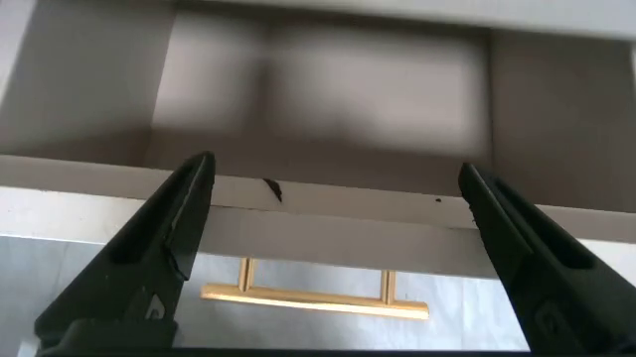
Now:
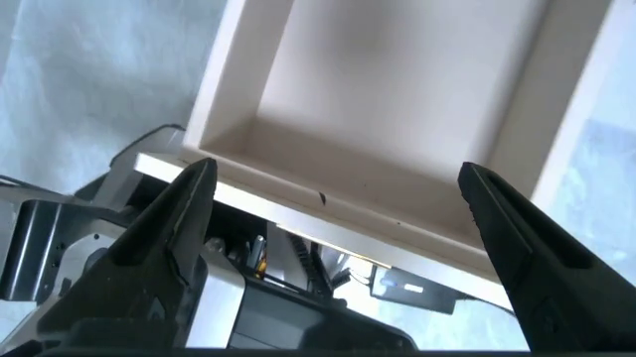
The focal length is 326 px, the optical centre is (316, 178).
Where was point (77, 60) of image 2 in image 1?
out of view
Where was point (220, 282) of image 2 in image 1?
out of view
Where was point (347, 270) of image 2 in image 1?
out of view
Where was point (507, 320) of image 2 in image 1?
out of view
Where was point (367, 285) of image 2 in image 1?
out of view
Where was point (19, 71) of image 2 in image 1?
out of view
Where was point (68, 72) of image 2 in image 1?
out of view
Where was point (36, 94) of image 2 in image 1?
out of view
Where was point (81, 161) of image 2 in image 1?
out of view
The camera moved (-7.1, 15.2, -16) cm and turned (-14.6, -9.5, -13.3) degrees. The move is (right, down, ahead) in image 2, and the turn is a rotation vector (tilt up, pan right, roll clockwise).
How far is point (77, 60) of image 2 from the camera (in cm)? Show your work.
In image 1: out of view, so can't triangulate
Estimated depth ≈ 90.0 cm
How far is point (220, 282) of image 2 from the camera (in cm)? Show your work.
In image 1: out of view, so can't triangulate
Estimated depth ≈ 36.5 cm
